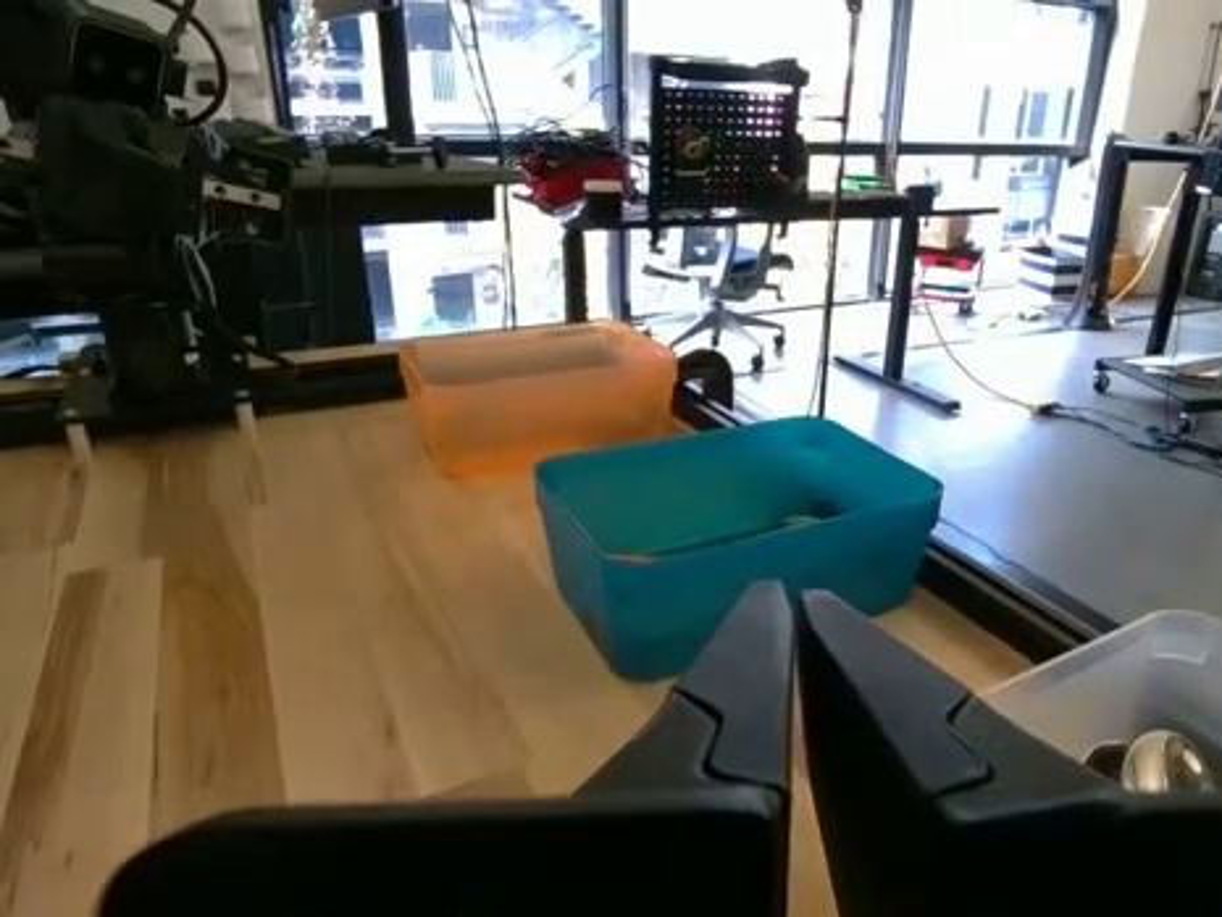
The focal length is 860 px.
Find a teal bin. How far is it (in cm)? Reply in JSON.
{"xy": [705, 513], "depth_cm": 49.8}
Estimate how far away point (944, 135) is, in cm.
445.5
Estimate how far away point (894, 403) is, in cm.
336.4
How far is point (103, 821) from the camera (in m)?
0.301
